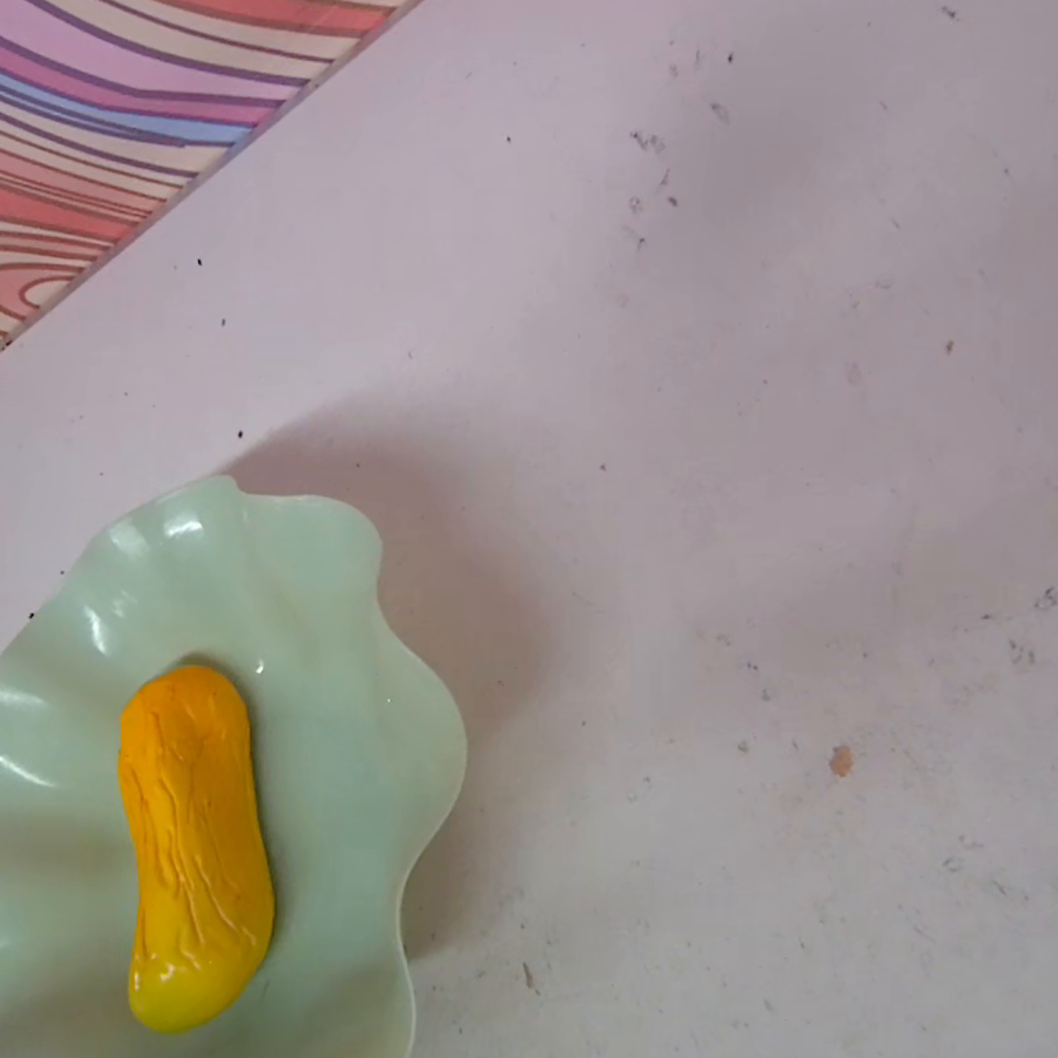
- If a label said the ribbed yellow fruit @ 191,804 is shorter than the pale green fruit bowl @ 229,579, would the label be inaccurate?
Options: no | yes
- no
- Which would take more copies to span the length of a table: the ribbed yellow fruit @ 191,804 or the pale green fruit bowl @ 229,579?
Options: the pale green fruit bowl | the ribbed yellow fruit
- the ribbed yellow fruit
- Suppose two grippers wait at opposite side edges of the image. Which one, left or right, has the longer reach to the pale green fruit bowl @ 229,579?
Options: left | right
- right
